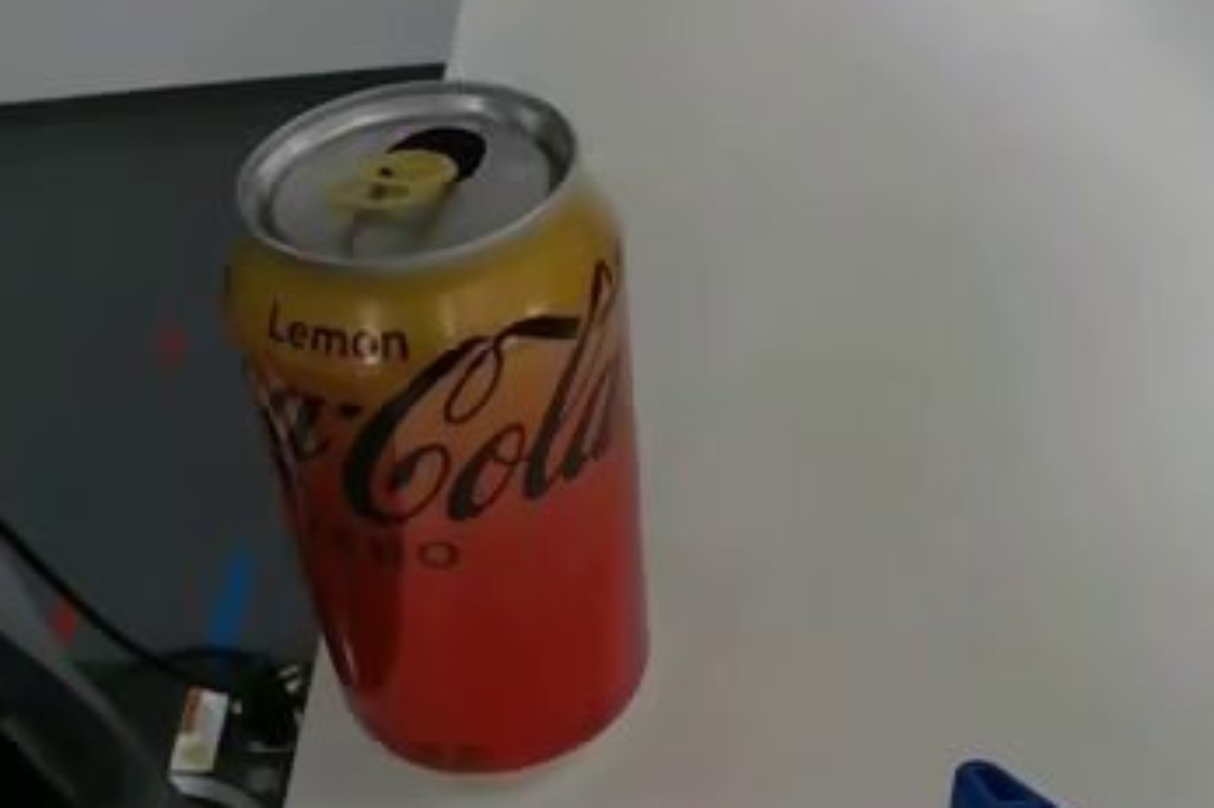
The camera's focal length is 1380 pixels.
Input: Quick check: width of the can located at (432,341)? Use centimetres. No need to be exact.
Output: 6 cm
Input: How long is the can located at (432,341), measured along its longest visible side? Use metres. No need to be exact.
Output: 0.13 m
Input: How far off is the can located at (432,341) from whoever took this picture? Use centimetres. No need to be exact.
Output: 21 cm
